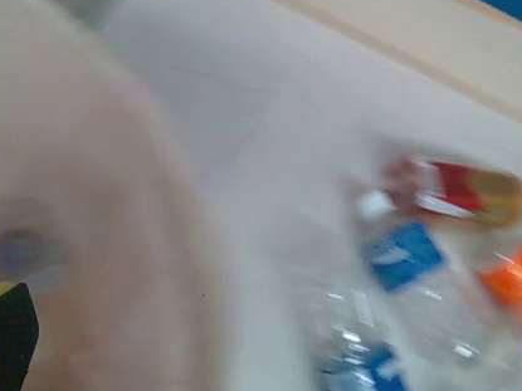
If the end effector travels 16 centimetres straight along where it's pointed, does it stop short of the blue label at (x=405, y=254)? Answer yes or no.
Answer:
yes
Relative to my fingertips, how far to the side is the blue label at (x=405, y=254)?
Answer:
0.114 metres to the right
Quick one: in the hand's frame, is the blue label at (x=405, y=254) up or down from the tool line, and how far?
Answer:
0.219 metres down
